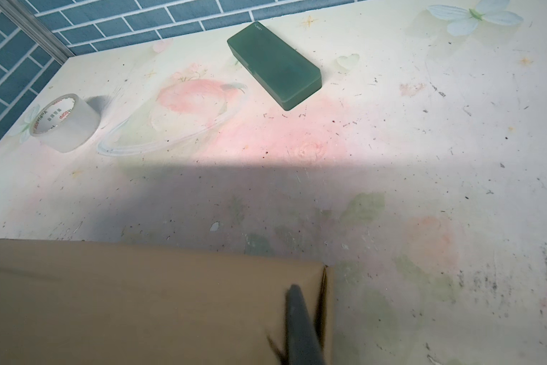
Does the green case at x=288, y=76 have a width larger than 5 cm? Format: JSON
Answer:
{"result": true}
Please tell me the depth of the white tape roll at x=67, y=122 as seen from the camera. In cm, please. No need to be exact. Format: JSON
Answer:
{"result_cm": 40}
